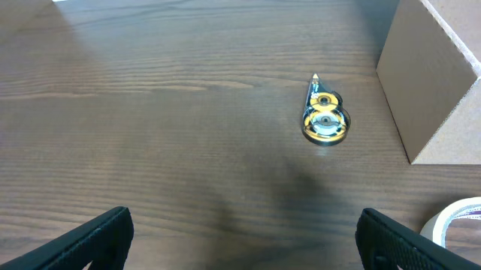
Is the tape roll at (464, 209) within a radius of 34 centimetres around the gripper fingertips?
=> Yep.
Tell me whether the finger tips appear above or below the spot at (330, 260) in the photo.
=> The finger tips appear above the spot at (330, 260) in the photo.
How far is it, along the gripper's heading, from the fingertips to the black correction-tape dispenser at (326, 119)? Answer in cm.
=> Roughly 15.7 centimetres.
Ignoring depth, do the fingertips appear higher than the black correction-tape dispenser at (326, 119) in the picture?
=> Nope.
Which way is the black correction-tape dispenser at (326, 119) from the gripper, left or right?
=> Right, I think.
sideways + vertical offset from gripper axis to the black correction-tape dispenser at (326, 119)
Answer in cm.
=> The gripper should go 8.5 centimetres right and 2.2 centimetres down.
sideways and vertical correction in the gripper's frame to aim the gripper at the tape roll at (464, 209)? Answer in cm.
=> Aligning the claw with the tape roll at (464, 209) in the gripper's frame takes 15.6 centimetres right and 4.9 centimetres down.
